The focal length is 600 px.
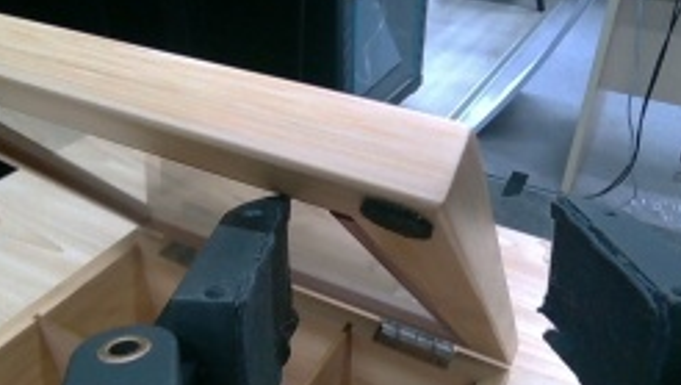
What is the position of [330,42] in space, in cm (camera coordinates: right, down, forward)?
(-2.2, -37.2, 151.0)

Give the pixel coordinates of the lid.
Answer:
[145, 103]

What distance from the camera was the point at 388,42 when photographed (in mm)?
1987

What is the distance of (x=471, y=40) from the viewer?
2687 mm

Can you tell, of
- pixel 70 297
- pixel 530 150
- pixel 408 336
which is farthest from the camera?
pixel 530 150

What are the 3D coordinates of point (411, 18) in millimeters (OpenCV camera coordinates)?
(249, -606, 2096)

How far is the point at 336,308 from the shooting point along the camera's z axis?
294 mm

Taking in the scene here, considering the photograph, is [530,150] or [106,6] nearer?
[106,6]

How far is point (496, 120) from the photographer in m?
2.055

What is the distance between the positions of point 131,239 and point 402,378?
17.5cm

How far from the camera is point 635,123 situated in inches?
76.94

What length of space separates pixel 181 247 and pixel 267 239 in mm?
275

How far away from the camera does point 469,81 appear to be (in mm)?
2326

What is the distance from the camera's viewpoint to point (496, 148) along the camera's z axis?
1.904m

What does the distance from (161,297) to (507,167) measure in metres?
1.574

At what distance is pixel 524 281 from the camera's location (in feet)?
1.416

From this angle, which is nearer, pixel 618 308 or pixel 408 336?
pixel 618 308

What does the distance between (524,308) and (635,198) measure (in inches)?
57.12
